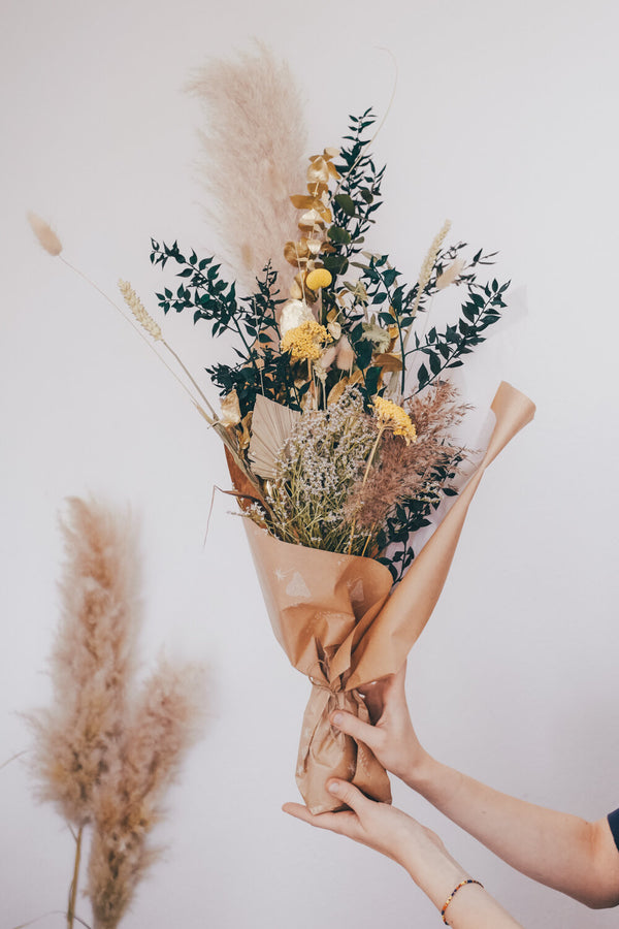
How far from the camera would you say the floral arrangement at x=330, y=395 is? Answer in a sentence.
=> It's about 762 millimeters away.
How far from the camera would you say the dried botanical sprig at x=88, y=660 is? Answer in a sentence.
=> It's about 929 millimeters away.
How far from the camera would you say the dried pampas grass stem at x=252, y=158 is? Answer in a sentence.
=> It's about 830 millimeters away.
